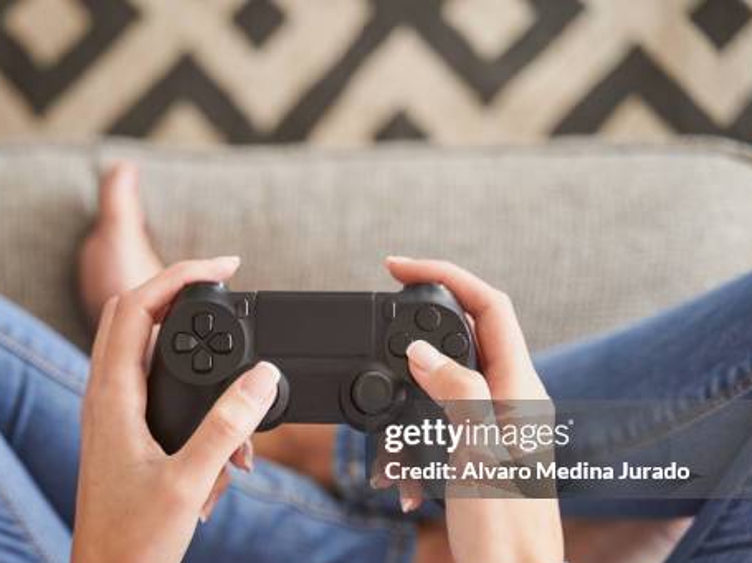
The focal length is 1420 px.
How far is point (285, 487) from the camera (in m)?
0.91
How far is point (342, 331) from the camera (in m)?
0.68
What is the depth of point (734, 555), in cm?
77.3
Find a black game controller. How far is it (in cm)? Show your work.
Location: (303, 349)
Endpoints: (151, 372), (471, 339)
Size in pixels = sqrt((471 - 151)**2 + (372 - 339)**2) = 322 px
Physical size ~ 15.3 cm
Depth = focal length * physical size / size in pixels = 1420 * 15.3 / 322 = 67.5 cm
